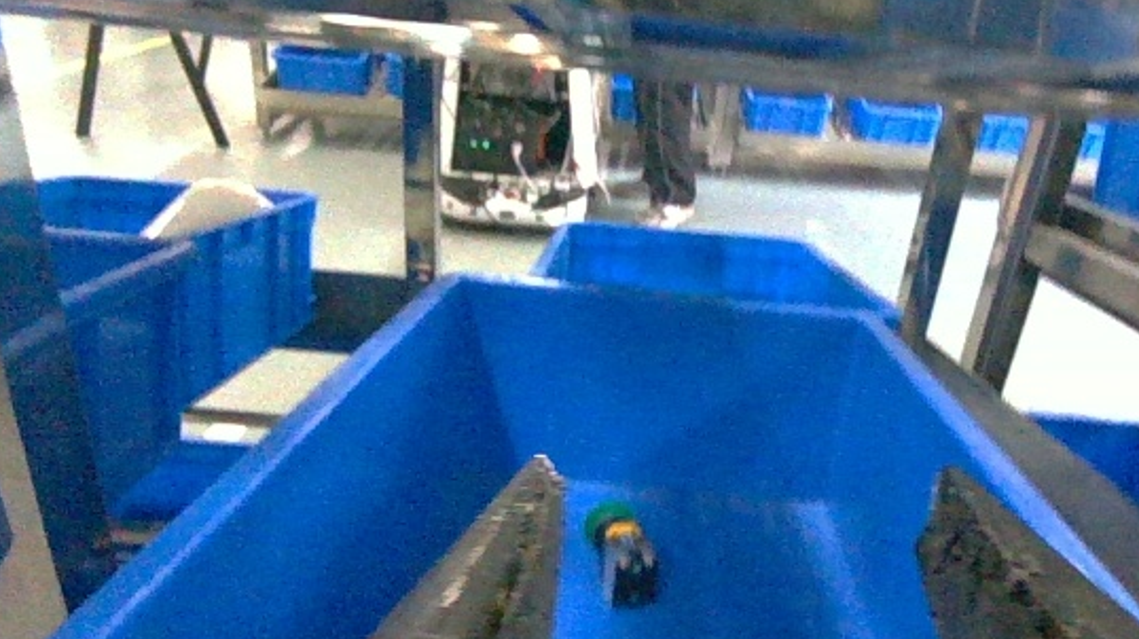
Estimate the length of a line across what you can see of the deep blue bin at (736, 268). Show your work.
Actual size ≈ 36.9 cm
Opposite edges: (548, 244), (865, 286)
Apparent size = √((865 − 548)² + (286 − 244)²) = 320 px
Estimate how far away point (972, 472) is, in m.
0.436
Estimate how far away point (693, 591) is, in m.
0.586
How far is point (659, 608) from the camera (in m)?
0.562
